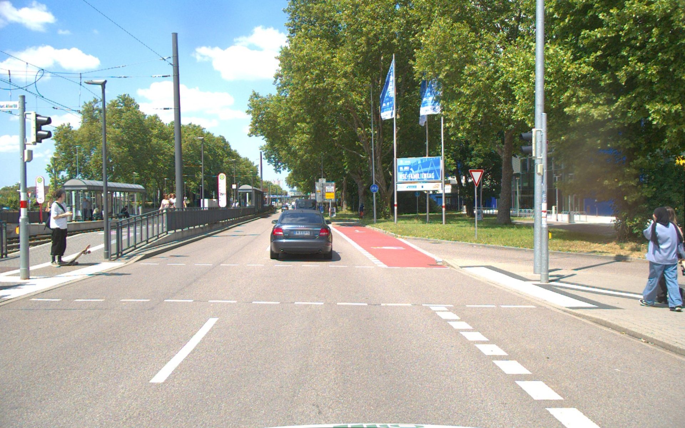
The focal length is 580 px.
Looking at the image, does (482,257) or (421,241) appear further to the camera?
(421,241)

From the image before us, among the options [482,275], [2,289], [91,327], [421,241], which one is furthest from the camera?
[421,241]

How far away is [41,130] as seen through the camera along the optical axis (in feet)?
37.8

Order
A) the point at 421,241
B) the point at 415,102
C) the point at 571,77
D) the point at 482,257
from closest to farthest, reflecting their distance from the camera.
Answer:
the point at 482,257
the point at 571,77
the point at 421,241
the point at 415,102

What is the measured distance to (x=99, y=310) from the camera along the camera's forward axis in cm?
823

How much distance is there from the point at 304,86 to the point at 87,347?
38.1 m

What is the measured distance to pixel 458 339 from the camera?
6.78 m

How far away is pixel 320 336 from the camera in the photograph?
6.95 metres

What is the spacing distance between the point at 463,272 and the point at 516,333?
22.5 feet

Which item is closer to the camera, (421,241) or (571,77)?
(571,77)

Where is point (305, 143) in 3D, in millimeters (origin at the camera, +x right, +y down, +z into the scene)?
(-3560, -5365, 48175)

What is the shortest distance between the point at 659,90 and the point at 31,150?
59.8ft

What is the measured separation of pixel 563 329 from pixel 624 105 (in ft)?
50.2

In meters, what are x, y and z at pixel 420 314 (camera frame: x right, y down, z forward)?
(1.04, 1.43, 8.31)

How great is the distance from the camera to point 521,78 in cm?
2171

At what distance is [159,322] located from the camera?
7.47m

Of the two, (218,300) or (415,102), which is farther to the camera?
(415,102)

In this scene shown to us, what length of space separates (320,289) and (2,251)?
5.55 metres

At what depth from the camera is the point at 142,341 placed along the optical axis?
21.0 ft

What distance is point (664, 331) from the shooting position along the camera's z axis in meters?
7.11

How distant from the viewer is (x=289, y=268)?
47.3 ft

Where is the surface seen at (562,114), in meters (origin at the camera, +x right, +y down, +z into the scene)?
(8.31, -3.57, 22.39)

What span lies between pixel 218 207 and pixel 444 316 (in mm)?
28969
